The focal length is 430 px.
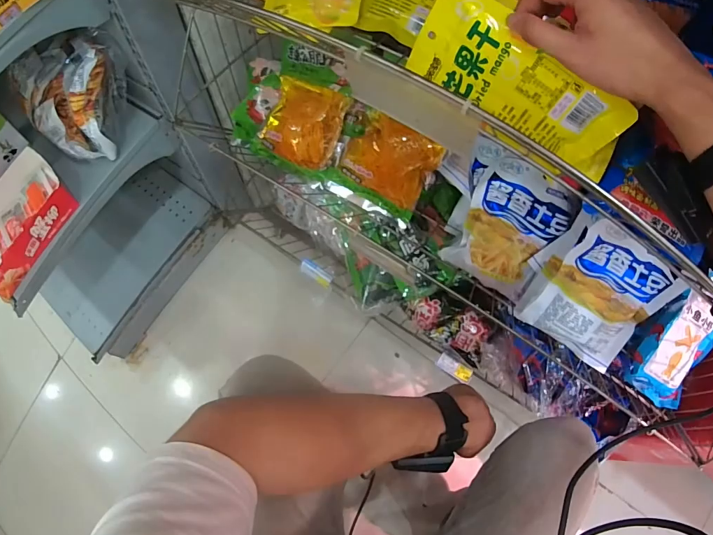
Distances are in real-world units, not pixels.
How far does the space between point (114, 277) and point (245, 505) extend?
806 millimetres

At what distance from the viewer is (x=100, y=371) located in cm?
92.7

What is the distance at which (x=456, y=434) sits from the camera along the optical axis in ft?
1.300

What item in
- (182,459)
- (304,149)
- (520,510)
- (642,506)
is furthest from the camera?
(642,506)

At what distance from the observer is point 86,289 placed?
88.4 centimetres

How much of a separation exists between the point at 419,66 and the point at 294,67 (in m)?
0.303

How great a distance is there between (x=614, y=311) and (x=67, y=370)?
1192mm

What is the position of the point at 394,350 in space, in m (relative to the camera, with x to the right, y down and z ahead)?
(0.086, 0.190, 0.970)

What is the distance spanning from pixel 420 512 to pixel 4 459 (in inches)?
45.29

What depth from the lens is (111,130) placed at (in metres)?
0.565

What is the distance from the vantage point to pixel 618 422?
2.288ft

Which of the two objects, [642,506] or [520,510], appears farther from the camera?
[642,506]

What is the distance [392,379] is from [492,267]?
0.472 meters

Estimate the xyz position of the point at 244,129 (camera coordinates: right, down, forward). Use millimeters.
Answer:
(-183, -228, 666)

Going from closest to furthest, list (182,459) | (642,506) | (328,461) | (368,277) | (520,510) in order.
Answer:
1. (182,459)
2. (328,461)
3. (520,510)
4. (368,277)
5. (642,506)

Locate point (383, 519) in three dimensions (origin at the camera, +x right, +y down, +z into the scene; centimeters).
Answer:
(6.0, 56.2, 84.4)

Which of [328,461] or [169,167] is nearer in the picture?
[328,461]

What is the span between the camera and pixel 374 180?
0.613m

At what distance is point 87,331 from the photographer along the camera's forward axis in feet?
2.747

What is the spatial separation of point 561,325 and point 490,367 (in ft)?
0.751

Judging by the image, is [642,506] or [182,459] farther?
[642,506]

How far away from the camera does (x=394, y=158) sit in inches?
23.00

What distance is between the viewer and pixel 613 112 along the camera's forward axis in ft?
0.896
